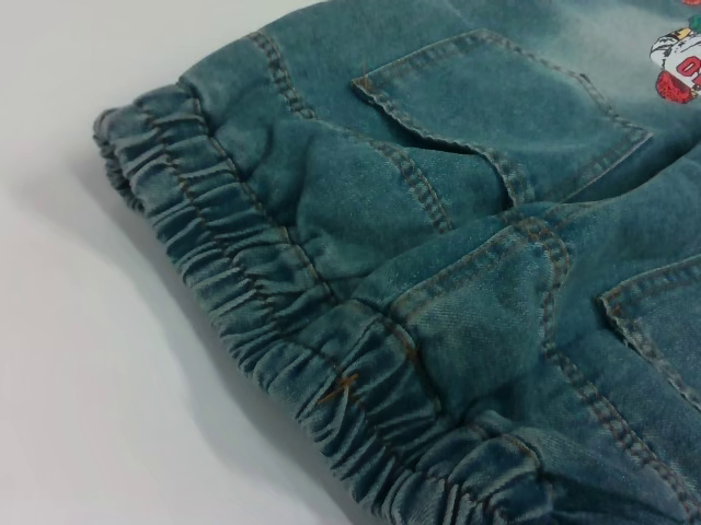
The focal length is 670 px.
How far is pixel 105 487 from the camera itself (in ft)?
0.705

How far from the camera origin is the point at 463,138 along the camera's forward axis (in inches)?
11.85

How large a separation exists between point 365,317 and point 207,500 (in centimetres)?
8.1

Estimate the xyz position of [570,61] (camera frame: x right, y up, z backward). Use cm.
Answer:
(11.8, 10.7, -35.2)

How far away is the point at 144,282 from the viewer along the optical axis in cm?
25.4

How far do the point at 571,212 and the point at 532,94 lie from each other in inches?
3.01

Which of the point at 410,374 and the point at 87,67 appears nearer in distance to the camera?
the point at 410,374

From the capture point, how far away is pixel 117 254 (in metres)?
0.257

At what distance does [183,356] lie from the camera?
0.243 metres

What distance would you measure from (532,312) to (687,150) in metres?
0.144

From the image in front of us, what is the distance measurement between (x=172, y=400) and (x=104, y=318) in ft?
0.131

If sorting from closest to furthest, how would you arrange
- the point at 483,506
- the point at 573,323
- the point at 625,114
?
the point at 483,506 < the point at 573,323 < the point at 625,114

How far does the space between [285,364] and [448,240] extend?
3.26 inches

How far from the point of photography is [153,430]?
0.745 ft

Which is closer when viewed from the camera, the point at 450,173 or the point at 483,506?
the point at 483,506

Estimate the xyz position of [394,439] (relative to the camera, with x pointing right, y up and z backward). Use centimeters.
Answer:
(1.8, -6.0, -23.0)

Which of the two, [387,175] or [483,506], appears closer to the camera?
[483,506]

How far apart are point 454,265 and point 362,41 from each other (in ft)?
0.414

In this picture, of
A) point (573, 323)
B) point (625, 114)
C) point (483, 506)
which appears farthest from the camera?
point (625, 114)

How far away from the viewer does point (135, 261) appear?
257mm

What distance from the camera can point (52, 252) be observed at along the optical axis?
0.823 feet

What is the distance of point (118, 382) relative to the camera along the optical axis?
0.764 feet

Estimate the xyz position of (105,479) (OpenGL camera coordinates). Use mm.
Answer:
(-76, -69, -216)
